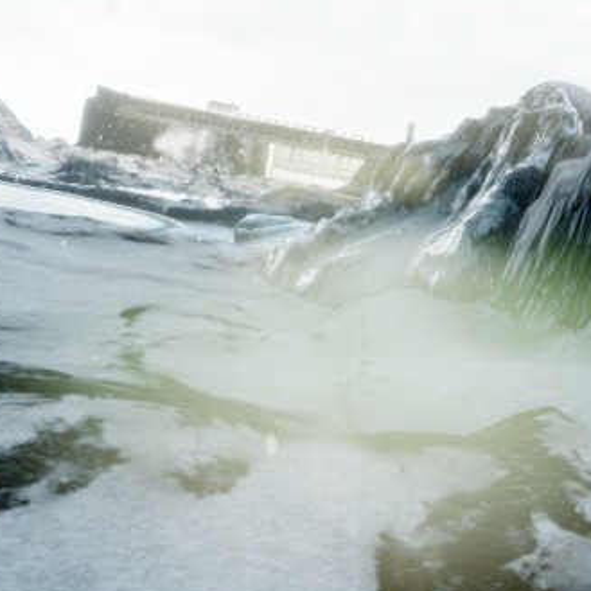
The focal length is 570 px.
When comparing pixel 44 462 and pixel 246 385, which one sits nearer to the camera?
pixel 44 462

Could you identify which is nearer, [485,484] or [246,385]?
[485,484]

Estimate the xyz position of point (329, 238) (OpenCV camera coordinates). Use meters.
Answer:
(0.65, -1.10, 10.48)

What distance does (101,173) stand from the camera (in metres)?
28.2

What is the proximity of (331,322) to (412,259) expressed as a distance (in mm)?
1867

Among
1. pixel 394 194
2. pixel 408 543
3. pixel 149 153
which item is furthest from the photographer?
pixel 149 153

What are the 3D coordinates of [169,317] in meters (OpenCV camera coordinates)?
(-1.43, 0.20, 6.93)

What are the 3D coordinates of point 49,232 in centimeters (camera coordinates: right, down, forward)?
(-475, -130, 1162)

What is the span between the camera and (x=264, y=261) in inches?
451

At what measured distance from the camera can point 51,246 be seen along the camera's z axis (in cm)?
1069

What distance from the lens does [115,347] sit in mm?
5476

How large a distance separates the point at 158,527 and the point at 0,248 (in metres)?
8.07

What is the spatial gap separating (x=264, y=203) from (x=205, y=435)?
24.7m

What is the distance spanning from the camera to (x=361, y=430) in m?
4.58

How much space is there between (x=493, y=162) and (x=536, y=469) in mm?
7189

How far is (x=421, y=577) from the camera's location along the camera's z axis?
2734 millimetres

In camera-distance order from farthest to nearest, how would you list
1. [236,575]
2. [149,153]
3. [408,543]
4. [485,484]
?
[149,153], [485,484], [408,543], [236,575]

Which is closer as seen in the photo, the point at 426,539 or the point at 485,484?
the point at 426,539

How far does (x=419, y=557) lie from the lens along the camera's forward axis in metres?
2.86

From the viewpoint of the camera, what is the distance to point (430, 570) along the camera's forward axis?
109 inches

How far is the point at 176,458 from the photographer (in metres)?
3.38

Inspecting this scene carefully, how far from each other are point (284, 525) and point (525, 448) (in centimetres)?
178

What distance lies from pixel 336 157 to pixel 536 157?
3519cm
